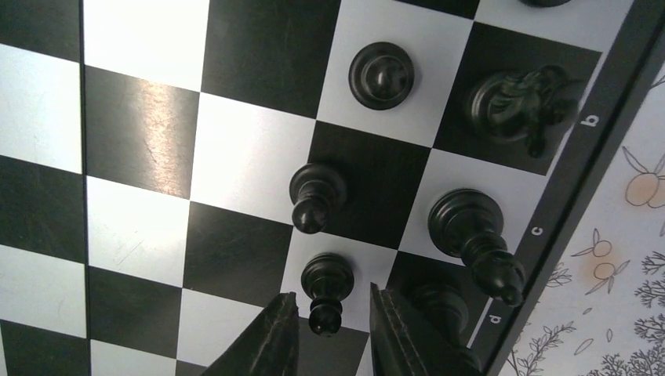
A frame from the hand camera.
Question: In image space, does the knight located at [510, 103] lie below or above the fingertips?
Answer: above

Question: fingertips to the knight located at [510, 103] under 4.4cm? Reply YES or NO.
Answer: NO

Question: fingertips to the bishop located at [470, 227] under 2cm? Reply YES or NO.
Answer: NO

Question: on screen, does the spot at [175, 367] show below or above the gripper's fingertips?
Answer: below

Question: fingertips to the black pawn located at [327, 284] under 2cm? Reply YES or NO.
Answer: YES

